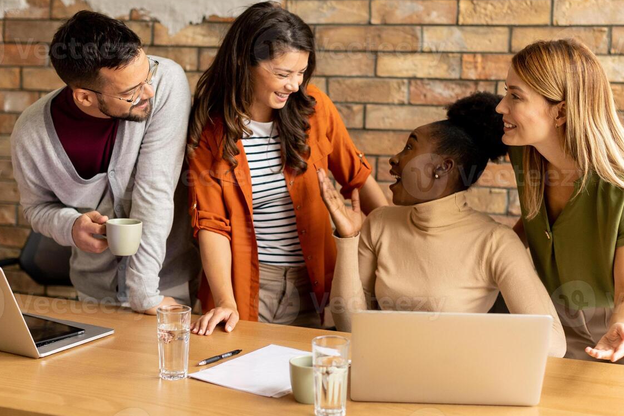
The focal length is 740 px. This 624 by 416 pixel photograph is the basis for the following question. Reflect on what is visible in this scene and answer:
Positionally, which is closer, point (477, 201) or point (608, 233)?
point (608, 233)

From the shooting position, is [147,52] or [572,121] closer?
[572,121]

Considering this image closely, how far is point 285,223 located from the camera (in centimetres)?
202

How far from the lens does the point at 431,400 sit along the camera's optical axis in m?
1.23

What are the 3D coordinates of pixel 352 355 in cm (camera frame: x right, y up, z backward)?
(7, -24, -121)

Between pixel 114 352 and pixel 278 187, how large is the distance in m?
0.68

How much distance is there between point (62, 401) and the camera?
1236mm

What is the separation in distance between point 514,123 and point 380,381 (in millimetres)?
748

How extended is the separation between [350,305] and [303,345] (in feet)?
1.01

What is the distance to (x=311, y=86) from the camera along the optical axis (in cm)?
206

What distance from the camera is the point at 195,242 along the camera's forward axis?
2094mm

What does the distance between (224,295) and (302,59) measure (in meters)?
0.61

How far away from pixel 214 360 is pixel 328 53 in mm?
1432

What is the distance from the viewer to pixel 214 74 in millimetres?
1910

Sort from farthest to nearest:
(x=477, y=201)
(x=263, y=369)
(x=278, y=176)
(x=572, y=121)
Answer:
(x=477, y=201) → (x=278, y=176) → (x=572, y=121) → (x=263, y=369)

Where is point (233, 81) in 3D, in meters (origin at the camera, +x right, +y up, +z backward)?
(-0.20, 0.32, -1.86)

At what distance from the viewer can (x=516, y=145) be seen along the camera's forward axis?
5.79 ft

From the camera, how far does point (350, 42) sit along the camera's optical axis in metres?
2.53

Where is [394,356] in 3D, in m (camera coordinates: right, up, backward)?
(0.13, -0.24, -1.20)

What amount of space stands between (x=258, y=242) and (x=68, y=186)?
1.69ft

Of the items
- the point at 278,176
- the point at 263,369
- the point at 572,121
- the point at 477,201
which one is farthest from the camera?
the point at 477,201

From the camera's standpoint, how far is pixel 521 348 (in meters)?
1.18

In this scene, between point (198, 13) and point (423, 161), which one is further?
point (198, 13)
